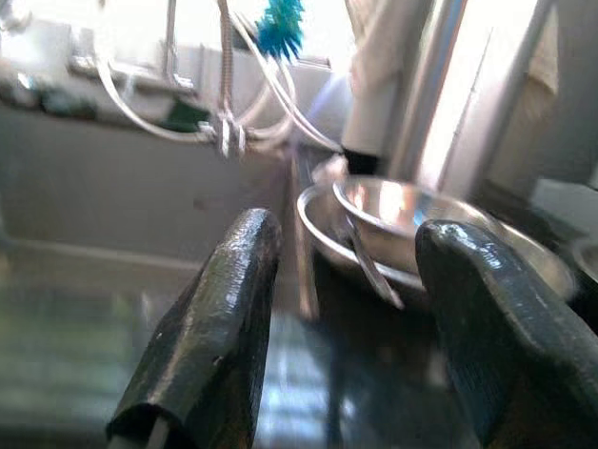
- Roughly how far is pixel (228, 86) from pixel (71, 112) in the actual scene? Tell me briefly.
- Approximately 276 millimeters.
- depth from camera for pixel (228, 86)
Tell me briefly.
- It's roughly 450 millimeters from the lens.
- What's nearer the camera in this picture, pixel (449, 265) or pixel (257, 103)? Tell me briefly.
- That's pixel (449, 265).
